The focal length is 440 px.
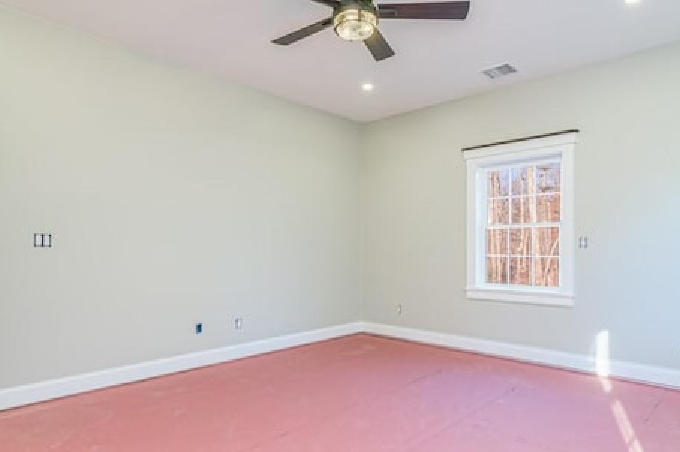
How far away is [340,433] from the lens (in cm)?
283

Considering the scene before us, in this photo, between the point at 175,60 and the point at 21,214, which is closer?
the point at 21,214

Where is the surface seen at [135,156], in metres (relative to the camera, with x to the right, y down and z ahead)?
(-1.85, -0.62, 4.15)

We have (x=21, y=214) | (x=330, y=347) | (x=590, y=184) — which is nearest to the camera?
(x=21, y=214)

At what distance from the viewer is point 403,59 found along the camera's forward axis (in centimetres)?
419

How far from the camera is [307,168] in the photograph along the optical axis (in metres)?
5.65

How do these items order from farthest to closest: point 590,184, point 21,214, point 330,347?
point 330,347, point 590,184, point 21,214

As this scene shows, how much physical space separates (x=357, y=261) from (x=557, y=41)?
358 cm

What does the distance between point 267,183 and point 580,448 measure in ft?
12.9

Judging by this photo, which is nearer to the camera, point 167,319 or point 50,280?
point 50,280

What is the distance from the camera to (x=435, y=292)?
546cm

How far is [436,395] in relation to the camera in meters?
3.53

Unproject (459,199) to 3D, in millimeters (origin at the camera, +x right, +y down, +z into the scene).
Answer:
(1433, -307, 5281)

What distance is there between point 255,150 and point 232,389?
2611 millimetres

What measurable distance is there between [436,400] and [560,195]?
2.49 meters

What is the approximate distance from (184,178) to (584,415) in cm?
402

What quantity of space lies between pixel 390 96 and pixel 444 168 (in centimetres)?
108

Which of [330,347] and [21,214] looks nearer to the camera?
[21,214]

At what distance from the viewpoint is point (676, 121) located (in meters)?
3.76

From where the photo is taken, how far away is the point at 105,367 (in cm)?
386

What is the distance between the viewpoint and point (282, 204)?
5.34 metres

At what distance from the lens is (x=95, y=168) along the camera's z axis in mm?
3911

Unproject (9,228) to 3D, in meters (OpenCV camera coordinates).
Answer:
(-2.48, 0.02, 3.46)
